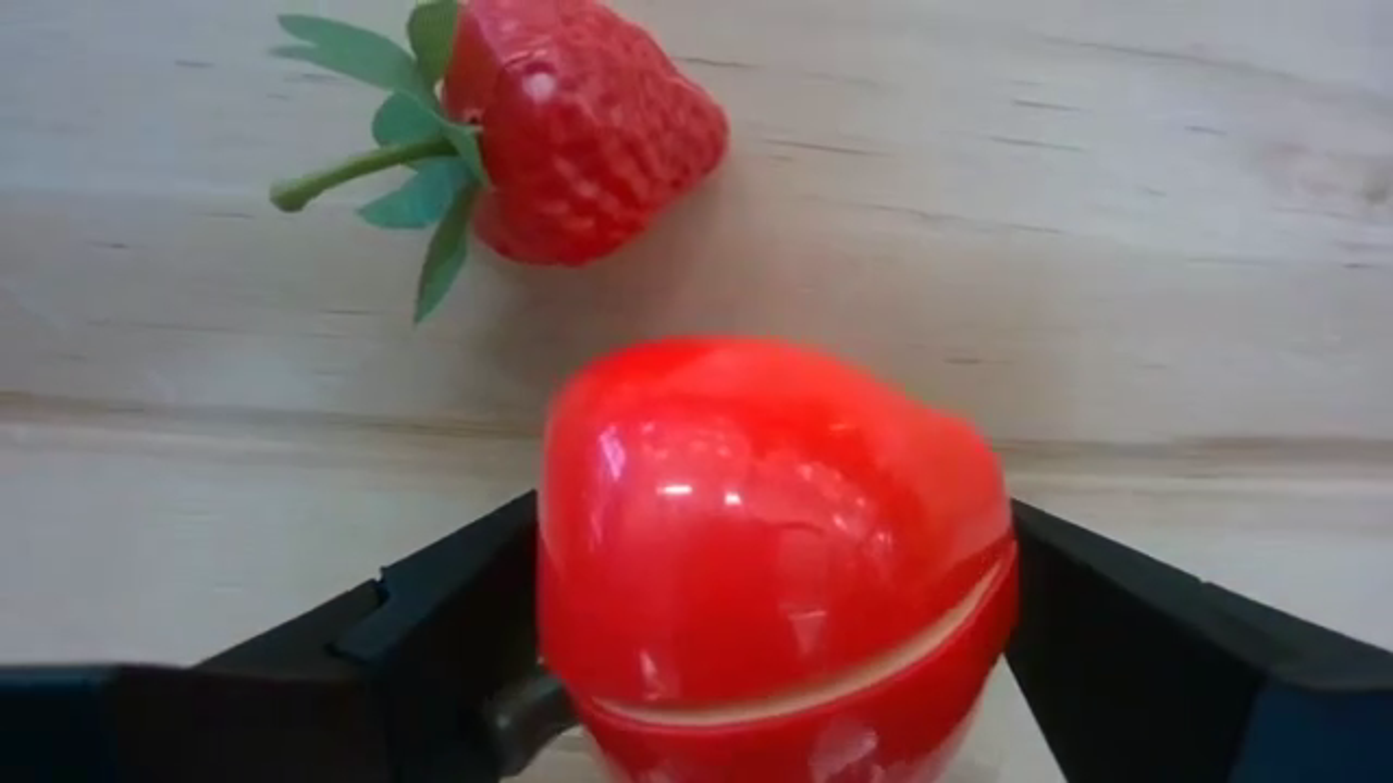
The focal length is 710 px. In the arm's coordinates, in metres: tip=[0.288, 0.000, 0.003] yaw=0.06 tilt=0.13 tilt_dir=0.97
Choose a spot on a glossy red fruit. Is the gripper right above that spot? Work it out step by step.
Glossy red fruit: pixel (775, 586)
Going straight down, the gripper lands at: (767, 522)
Gap right in the picture ≈ -0.006 m
Gap up in the picture ≈ 0.011 m, after correcting for the viewing angle (in raw pixels, the point is below the landing spot)
Picture right, in the arm's axes = (cos(yaw), sin(yaw)) = (cos(0.06), sin(0.06)) = (0.998, 0.060)
Picture up, in the arm's axes = (-sin(yaw), cos(yaw)) = (-0.060, 0.998)
Move = gap right · picture right + gap up · picture up = -0.006 · (0.998, 0.060) + 0.011 · (-0.060, 0.998) = (-0.007, 0.011) m
New position = tip + move = (0.288, 0.000) + (-0.007, 0.011) = (0.281, 0.011) m
Distance to move = √((-0.007)² + 0.011²) = 0.013 m
Lined up (within 0.02 m)? 0.013 < 0.02, so yes
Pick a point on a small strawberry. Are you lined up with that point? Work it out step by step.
Small strawberry: pixel (562, 138)
Going straight down, the gripper lands at: (767, 522)
Gap right in the picture ≈ -0.027 m
Gap up in the picture ≈ 0.054 m
Picture right, in the arm's axes = (cos(yaw), sin(yaw)) = (cos(0.06), sin(0.06)) = (0.998, 0.060)
Picture up, in the arm's axes = (-sin(yaw), cos(yaw)) = (-0.060, 0.998)
Move = gap right · picture right + gap up · picture up = -0.027 · (0.998, 0.060) + 0.054 · (-0.060, 0.998) = (-0.030, 0.052) m
New position = tip + move = (0.288, 0.000) + (-0.030, 0.052) = (0.258, 0.052) m
Distance to move = √((-0.030)² + 0.052²) = 0.060 m
Lined up (within 0.02 m)? 0.060 ≥ 0.02, so no
